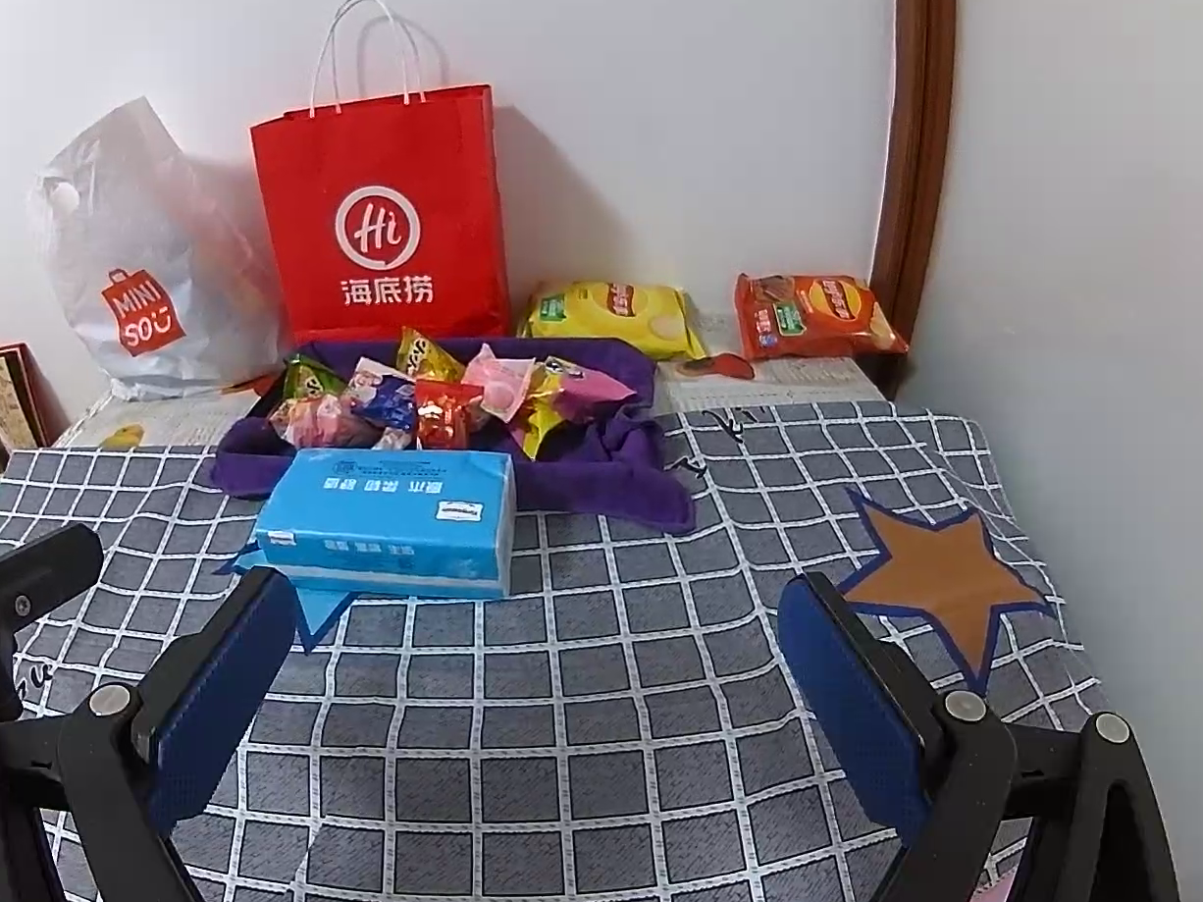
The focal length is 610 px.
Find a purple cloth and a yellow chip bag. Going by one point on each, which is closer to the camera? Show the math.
Purple cloth: pixel (604, 465), depth ≈ 41.3 cm
Yellow chip bag: pixel (649, 319), depth ≈ 61.9 cm
Comparison: 41.3 < 61.9
Answer: purple cloth
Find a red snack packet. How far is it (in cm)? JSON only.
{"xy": [441, 403], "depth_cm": 46.9}
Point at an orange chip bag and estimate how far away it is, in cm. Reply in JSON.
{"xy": [784, 315], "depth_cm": 61.5}
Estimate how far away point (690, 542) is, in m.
0.395
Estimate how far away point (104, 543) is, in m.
0.398
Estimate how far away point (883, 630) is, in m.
0.307
